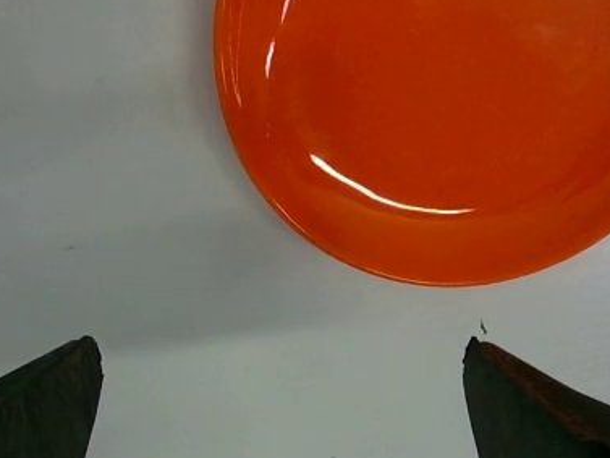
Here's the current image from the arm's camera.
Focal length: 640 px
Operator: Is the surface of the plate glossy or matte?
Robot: Glossy
Operator: In this picture, how far from the camera is the point at <533, 275> in metres? Number only.
Robot: 0.23
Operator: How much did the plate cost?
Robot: Can't tell from the photo
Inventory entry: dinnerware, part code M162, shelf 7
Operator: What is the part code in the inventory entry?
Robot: M162
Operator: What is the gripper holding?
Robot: Nothing
